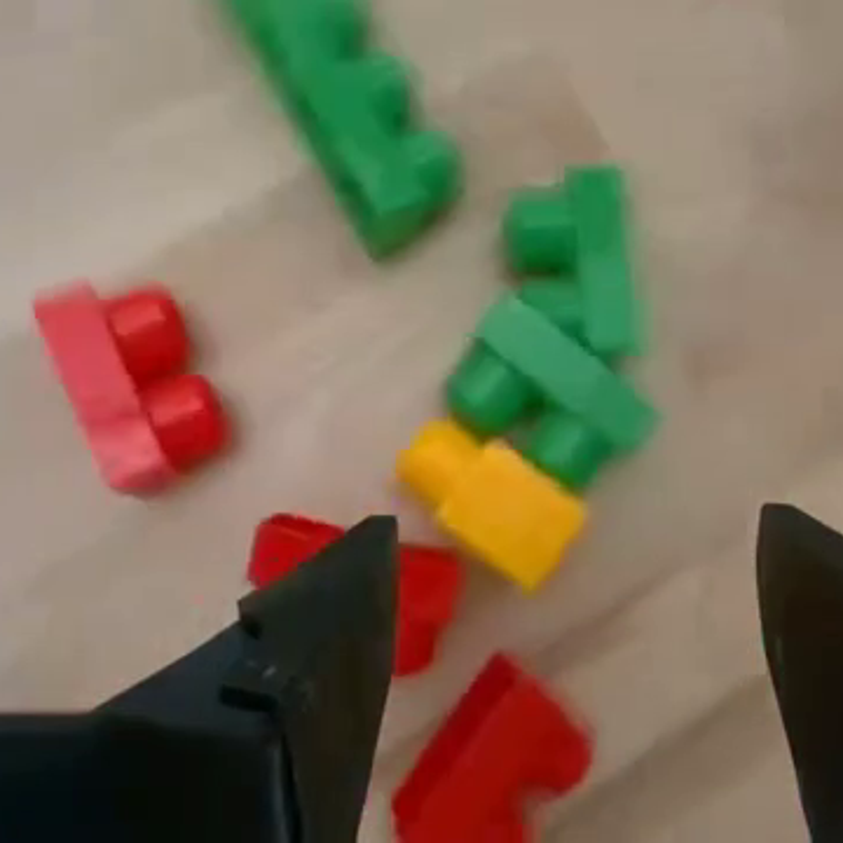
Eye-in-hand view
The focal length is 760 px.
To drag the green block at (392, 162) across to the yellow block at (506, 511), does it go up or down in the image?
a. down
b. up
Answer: a
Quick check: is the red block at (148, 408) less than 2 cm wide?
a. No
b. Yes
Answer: a
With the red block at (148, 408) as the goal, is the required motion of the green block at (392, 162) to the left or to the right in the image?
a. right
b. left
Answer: b
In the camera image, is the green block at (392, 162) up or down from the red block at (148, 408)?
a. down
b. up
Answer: b
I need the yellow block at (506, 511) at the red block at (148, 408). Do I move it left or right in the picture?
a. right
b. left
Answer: b
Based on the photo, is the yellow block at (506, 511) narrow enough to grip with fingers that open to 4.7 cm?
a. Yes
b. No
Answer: a
